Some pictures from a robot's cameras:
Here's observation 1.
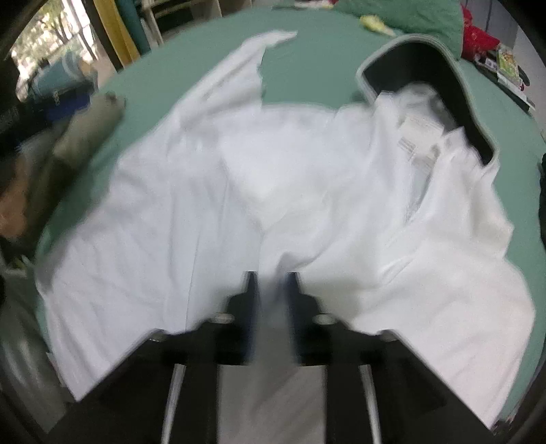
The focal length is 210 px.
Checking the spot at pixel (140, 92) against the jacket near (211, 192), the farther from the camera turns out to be the spot at pixel (140, 92).
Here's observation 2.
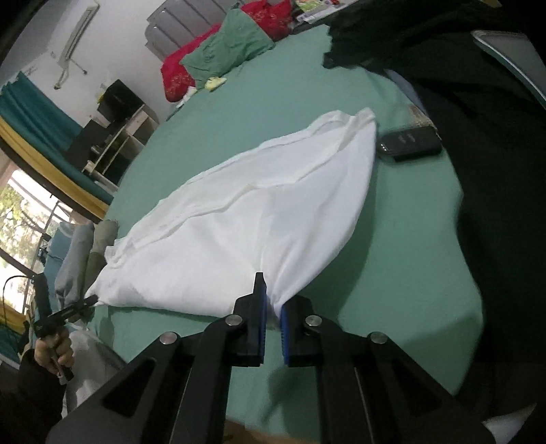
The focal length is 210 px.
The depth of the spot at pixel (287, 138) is 24.3 centimeters.
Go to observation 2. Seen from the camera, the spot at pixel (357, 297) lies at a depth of 12.8 centimeters.
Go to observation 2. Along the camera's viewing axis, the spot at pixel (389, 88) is 19.7 centimeters out.
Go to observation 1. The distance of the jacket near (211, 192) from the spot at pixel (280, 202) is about 5.6 centimeters.
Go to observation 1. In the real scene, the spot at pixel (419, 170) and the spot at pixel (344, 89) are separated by 14.0 centimeters, point to point.
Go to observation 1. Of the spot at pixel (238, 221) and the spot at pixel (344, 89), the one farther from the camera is the spot at pixel (344, 89).
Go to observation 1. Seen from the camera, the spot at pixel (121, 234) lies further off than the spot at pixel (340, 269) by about 3.7 centimeters.
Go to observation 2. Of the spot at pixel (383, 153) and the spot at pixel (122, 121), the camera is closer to the spot at pixel (383, 153).
